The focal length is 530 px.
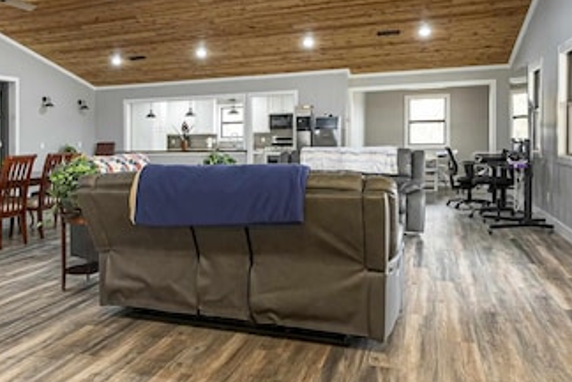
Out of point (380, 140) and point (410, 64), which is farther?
point (380, 140)

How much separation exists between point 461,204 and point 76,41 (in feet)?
23.7

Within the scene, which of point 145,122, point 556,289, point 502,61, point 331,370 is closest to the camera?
point 331,370

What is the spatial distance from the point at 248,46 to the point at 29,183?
516 centimetres

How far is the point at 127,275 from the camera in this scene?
3.19 meters

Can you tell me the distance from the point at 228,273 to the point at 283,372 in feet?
2.03

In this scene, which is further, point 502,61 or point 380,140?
point 380,140

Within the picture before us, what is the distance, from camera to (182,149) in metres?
12.7

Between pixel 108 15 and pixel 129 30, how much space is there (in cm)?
64

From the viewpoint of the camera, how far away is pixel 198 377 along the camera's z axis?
256 centimetres

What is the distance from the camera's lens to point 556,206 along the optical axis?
6737 millimetres

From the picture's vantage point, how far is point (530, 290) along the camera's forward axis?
14.0ft

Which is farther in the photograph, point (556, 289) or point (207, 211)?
point (556, 289)

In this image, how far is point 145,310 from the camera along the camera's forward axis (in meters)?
3.46

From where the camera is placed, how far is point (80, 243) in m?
4.37

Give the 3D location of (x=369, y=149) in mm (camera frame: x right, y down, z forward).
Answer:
(1019, -551, 6971)

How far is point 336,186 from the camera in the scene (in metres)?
2.72

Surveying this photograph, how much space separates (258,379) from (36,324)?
1.49 metres

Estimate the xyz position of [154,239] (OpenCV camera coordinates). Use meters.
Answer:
(-0.77, 0.28, 3.06)

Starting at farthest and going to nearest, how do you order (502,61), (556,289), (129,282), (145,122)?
(145,122) > (502,61) > (556,289) > (129,282)

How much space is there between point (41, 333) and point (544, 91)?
21.8 feet

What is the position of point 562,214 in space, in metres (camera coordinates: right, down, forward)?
(2.98, 0.22, 6.47)

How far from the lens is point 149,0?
7544mm
